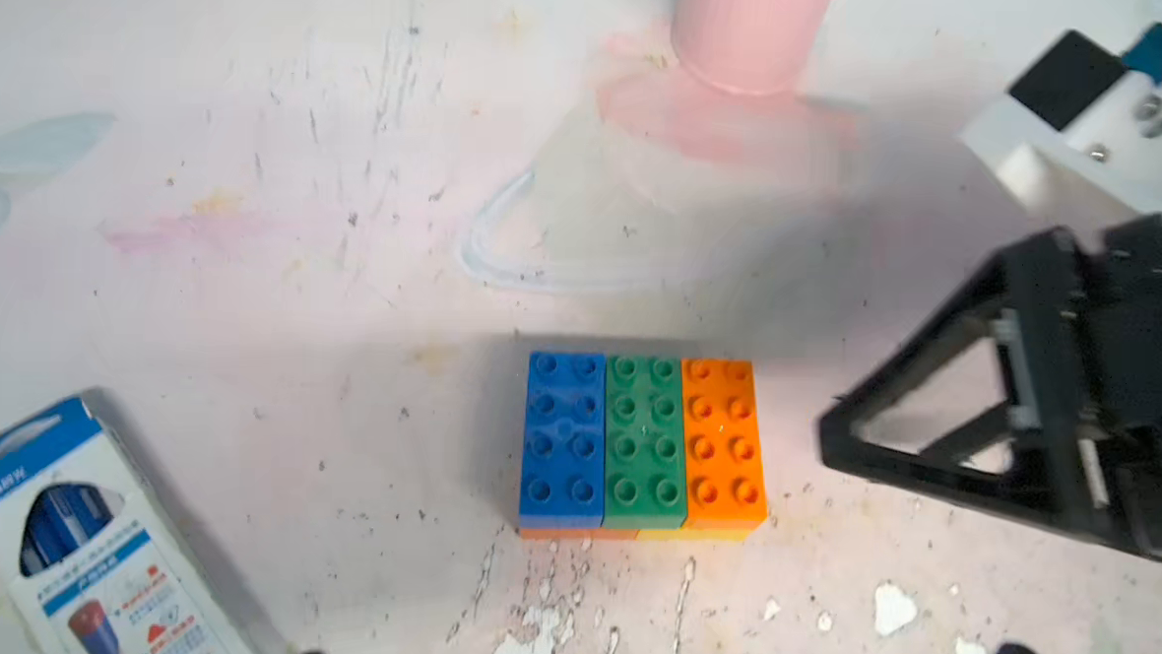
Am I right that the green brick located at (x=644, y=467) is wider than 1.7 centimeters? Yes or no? Yes.
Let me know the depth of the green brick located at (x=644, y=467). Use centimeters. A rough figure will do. 26 centimeters.
